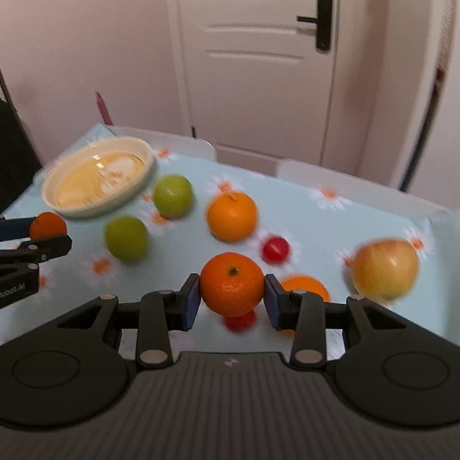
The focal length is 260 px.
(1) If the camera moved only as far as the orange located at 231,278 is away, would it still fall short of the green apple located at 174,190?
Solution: Yes.
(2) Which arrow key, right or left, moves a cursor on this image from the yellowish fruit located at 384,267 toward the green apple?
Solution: Left.
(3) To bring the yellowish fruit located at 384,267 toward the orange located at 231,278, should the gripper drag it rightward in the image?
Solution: No.
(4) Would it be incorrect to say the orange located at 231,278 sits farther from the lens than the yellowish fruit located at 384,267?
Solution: Yes.
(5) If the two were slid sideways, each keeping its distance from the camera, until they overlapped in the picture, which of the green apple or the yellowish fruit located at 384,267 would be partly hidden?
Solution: The green apple.
